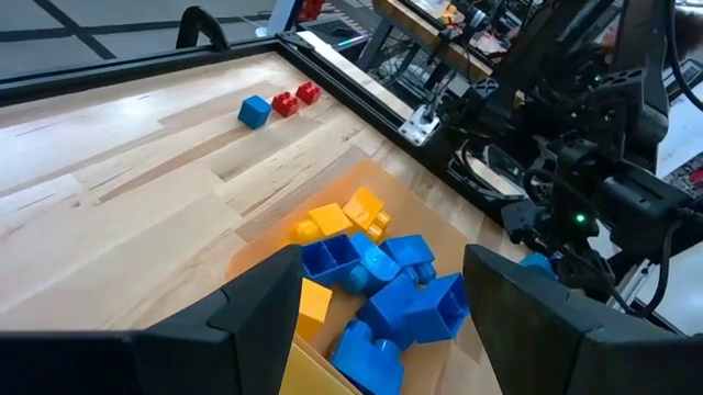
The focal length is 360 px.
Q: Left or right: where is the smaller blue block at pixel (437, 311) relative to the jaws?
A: The answer is right.
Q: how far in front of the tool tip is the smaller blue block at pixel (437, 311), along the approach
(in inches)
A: Roughly 6.1 in ahead of the tips.
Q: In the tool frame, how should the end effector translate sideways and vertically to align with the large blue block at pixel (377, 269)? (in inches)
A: Go 0.6 in right and 5.6 in down.
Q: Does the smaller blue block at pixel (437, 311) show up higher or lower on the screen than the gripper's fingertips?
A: In the shot, the smaller blue block at pixel (437, 311) appears lower than the gripper's fingertips.
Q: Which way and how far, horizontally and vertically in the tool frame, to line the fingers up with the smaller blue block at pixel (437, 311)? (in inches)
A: It's 2.4 in right and 5.3 in down.
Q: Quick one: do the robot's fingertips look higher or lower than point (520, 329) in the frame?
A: In the frame, the robot's fingertips appear higher than point (520, 329).
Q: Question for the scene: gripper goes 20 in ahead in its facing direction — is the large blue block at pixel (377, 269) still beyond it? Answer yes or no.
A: no
